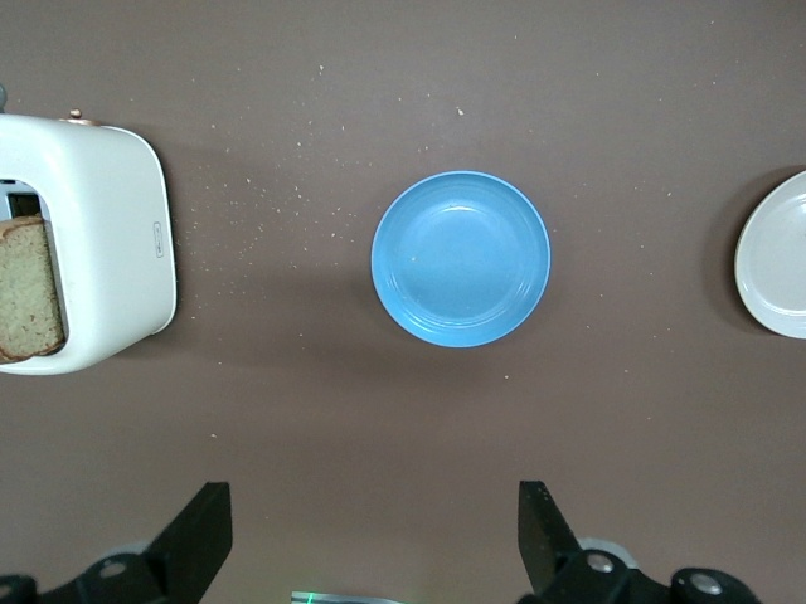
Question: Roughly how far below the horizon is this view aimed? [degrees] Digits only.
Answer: 76

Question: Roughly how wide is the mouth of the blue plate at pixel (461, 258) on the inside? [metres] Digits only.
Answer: 0.186

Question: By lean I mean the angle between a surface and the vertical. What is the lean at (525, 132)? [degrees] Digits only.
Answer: 90

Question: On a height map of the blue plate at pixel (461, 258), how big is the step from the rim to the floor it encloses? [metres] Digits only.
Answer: 0.018

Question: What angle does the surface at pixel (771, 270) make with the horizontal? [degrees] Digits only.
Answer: 3

